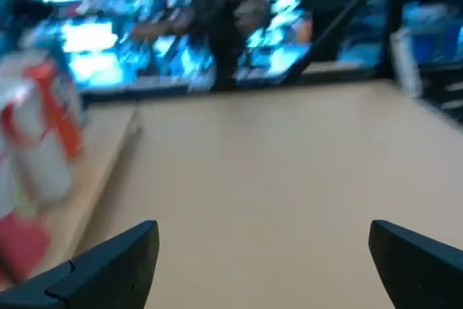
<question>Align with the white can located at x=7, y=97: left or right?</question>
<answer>Left!</answer>
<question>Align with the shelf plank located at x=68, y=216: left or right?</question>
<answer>Left!</answer>
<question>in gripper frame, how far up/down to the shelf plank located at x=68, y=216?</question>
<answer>The gripper should go 9.0 cm down.</answer>
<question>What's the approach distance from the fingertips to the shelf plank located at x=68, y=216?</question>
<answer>The shelf plank located at x=68, y=216 is 19.3 cm ahead.</answer>
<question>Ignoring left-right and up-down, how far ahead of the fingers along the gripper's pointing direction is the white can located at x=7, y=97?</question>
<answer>16.5 cm in the pointing direction.</answer>
